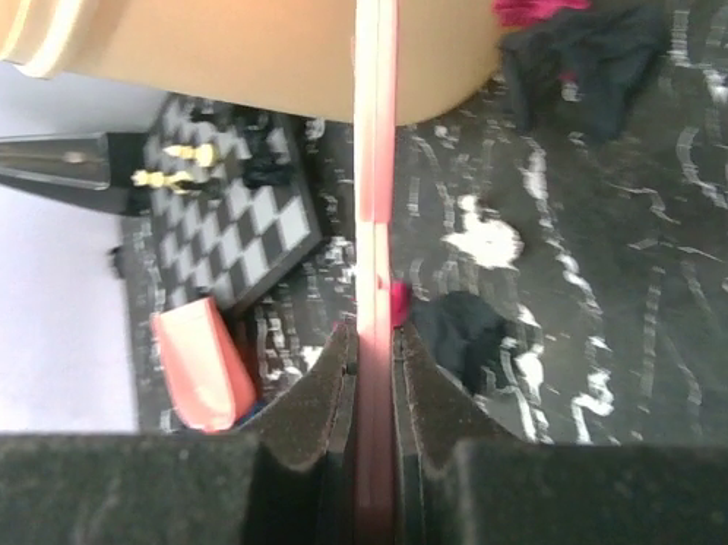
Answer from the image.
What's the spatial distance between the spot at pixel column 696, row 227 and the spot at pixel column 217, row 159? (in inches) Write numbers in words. eighteen inches
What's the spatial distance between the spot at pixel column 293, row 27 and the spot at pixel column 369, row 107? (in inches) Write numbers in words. six inches
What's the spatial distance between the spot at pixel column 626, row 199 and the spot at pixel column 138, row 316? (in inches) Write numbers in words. twenty-nine inches
